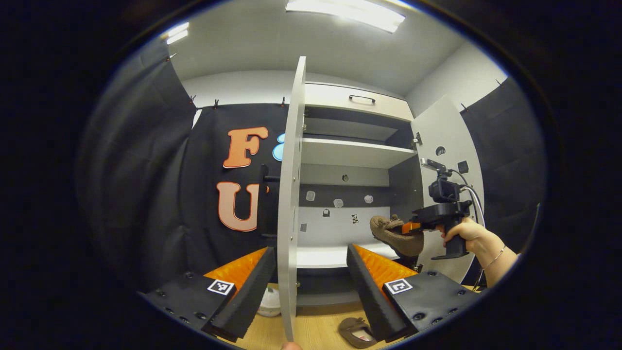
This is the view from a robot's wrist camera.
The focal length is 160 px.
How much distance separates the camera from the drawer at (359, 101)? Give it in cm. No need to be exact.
Around 57cm.

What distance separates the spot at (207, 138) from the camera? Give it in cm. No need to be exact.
That's 87cm.

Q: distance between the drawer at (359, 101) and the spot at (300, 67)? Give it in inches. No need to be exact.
~16in

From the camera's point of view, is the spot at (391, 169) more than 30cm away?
Yes.

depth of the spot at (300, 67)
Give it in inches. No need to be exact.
Maybe 10in.

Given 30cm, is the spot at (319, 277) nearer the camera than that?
No.

